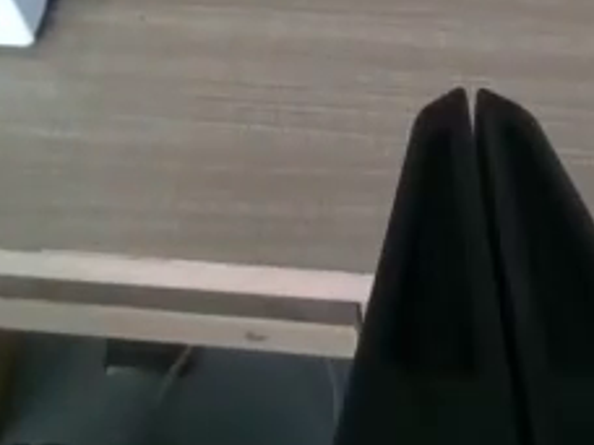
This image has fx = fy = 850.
The range from the camera to the spot at pixel x=321, y=102 is 395 mm.
The range from the camera to the spot at pixel x=225, y=87 is 405 mm.
The range from the camera to the spot at pixel x=311, y=269 is 357 mm.
The range from the camera to the spot at pixel x=178, y=167 is 386 mm.
